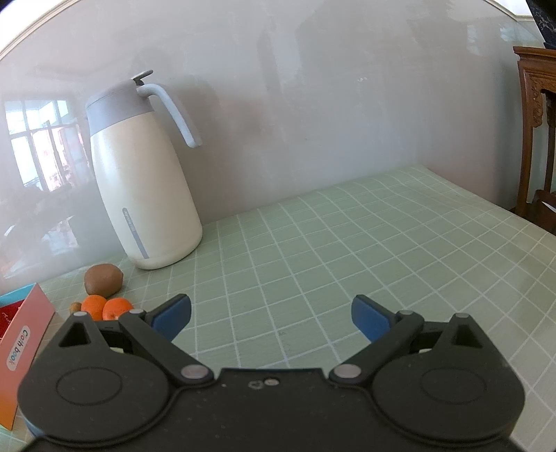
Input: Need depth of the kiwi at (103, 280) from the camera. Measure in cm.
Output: The distance from the camera to the kiwi at (103, 280) is 28.8 centimeters.
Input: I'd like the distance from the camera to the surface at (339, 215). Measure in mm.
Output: The camera sees the surface at (339, 215) at a depth of 365 millimeters.
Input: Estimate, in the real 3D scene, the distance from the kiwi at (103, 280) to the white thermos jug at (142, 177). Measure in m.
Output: The real-world distance between the kiwi at (103, 280) and the white thermos jug at (142, 177) is approximately 0.145 meters.
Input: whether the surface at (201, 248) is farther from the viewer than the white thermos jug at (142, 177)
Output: yes
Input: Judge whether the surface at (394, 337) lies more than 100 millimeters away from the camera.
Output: no
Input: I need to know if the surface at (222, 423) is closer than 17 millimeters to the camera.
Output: no
